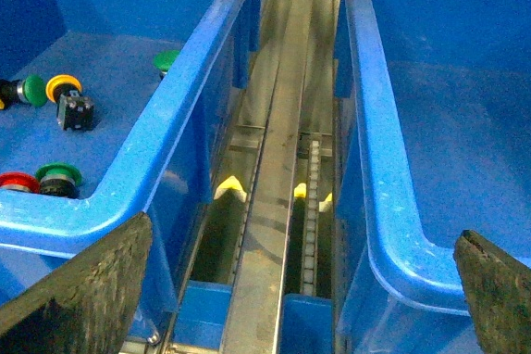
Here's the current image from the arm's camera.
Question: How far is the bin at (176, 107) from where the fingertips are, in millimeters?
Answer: ~112 millimeters

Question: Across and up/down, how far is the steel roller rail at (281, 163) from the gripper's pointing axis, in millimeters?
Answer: right by 5 millimeters; down by 132 millimeters

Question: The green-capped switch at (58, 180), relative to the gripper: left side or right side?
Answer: left

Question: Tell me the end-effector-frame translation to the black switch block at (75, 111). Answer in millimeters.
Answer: left by 220 millimeters; down by 95 millimeters; forward by 292 millimeters

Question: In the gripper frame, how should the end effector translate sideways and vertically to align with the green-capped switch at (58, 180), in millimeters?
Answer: left by 198 millimeters; down by 120 millimeters

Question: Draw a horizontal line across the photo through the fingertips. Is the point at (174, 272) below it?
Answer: yes

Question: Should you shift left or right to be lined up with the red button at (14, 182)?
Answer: left

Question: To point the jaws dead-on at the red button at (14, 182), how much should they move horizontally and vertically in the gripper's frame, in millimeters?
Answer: left by 232 millimeters; down by 115 millimeters

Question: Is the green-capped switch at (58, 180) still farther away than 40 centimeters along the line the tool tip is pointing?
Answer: no

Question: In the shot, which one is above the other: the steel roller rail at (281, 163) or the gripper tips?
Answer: the steel roller rail at (281, 163)

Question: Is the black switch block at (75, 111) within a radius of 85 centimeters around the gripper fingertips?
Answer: yes

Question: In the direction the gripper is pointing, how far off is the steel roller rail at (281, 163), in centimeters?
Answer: ~24.5 centimeters

